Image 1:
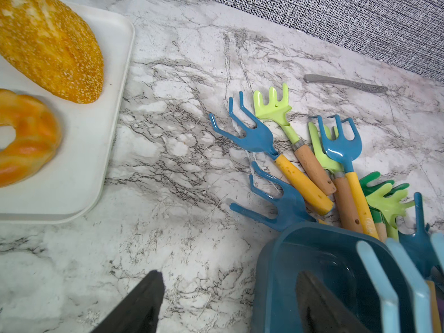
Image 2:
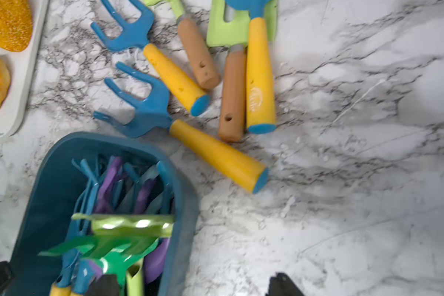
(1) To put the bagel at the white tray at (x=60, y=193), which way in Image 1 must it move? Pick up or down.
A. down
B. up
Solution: A. down
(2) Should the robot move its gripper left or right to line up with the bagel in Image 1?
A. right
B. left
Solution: B. left
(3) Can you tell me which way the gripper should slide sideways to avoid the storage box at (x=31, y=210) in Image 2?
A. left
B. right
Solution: B. right
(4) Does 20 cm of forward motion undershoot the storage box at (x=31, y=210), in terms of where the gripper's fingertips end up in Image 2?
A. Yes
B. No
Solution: B. No
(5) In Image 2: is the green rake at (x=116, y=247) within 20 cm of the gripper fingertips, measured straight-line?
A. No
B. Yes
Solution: B. Yes
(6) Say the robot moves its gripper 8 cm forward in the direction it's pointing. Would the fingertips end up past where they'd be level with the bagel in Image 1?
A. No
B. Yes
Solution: A. No
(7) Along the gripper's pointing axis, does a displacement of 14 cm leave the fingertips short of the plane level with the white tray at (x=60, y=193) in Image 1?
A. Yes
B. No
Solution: B. No
